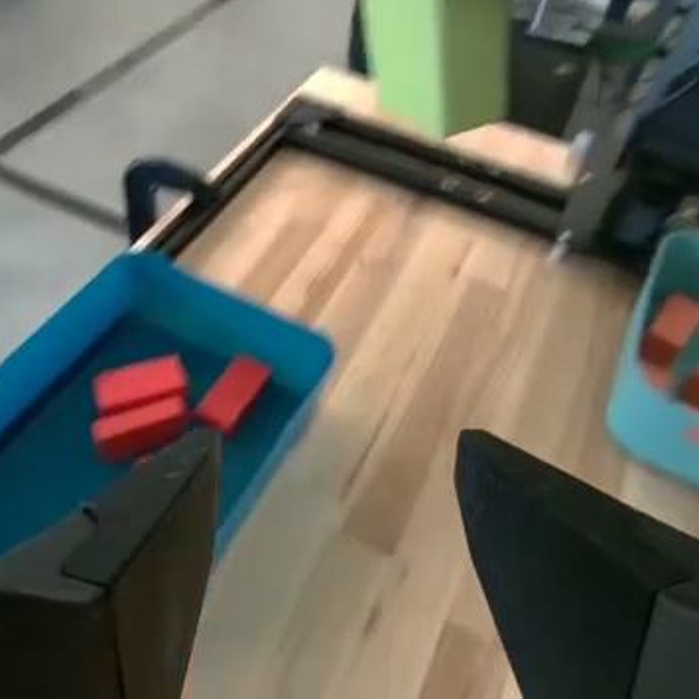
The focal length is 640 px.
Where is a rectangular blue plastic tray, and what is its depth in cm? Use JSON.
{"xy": [0, 471], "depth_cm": 43.1}
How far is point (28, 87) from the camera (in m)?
2.323
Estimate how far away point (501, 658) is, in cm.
38.0
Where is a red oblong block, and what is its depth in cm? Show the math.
Position in the image: (132, 432)
Edges: (95, 444), (185, 417)
Apparent size = sqrt((185 - 95)^2 + (444 - 417)^2) = 94 px
Real size ≈ 6.2 cm
Distance from the camera = focal length * real size / apparent size = 640 * 6.2 / 94 = 42.2 cm
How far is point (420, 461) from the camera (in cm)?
46.2
